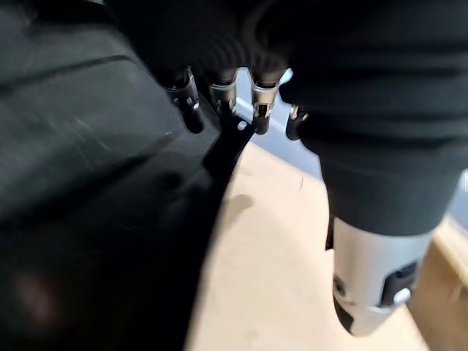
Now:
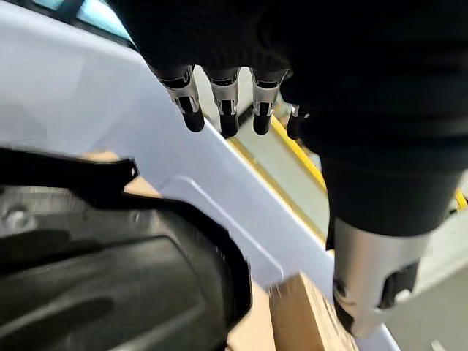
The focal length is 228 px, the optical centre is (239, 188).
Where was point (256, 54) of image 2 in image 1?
on the gripper
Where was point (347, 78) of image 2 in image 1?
on the gripper
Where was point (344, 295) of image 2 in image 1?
on the gripper
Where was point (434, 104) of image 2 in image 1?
on the gripper
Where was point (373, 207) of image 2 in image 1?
on the gripper
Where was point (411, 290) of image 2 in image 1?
on the gripper
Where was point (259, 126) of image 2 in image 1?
on the gripper
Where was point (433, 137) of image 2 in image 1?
on the gripper
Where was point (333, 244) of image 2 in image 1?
on the gripper
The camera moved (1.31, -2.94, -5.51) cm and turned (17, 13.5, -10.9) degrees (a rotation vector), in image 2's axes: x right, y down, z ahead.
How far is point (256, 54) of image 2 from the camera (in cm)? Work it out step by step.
Match in image 1: it moves with the camera, so can't triangulate
Estimated depth ≈ 6.7 cm
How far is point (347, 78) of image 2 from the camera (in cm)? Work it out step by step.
Match in image 1: it moves with the camera, so can't triangulate
Estimated depth ≈ 4.7 cm
